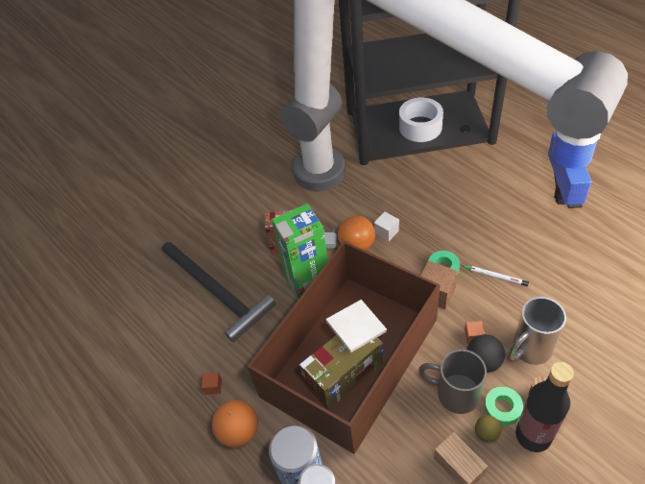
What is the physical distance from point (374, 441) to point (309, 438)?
151 millimetres

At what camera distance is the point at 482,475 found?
3.311 ft

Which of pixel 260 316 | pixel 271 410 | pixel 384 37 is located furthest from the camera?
pixel 384 37

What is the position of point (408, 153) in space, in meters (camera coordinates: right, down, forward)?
(0.200, -0.207, 1.480)

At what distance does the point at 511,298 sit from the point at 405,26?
933 millimetres

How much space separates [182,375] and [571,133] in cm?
79.1

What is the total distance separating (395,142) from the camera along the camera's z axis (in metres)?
1.50

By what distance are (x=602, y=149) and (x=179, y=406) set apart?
106.9cm

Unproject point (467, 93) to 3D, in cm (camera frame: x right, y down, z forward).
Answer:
(36.3, -37.0, 158.0)

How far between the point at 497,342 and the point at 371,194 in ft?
1.53

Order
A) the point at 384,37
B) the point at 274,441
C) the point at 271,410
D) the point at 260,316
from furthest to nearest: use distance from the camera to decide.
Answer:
the point at 384,37, the point at 260,316, the point at 271,410, the point at 274,441

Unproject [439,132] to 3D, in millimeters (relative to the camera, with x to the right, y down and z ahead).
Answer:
(274, -258, 1490)

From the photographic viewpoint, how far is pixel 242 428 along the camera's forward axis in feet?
3.43

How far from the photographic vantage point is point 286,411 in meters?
1.11

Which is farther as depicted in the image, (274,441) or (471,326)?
(471,326)

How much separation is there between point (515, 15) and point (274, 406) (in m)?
0.86

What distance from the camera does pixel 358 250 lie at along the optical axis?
3.861 ft

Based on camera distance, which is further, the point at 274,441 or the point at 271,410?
the point at 271,410

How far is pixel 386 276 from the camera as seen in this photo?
1.19m

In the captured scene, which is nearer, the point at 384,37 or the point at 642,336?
the point at 642,336

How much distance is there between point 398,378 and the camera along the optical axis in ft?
3.69

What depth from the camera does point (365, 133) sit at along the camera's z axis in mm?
1403

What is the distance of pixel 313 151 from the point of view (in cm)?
137.1
